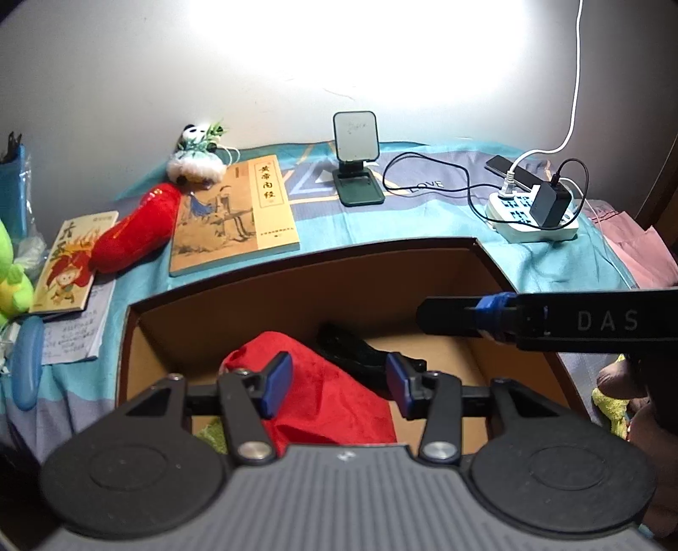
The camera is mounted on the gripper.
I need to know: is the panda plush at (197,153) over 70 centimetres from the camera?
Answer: No
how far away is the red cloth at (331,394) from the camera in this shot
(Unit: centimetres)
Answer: Approximately 22.4 centimetres.
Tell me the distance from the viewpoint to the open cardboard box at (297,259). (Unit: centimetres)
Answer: I'd say 25.1 centimetres.
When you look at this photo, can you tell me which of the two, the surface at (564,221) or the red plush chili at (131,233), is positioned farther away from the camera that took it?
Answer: I'd go with the surface at (564,221).
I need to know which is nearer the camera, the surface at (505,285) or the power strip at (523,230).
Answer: Should be the surface at (505,285).
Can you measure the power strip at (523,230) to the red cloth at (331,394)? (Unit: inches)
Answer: About 14.3 inches apart.
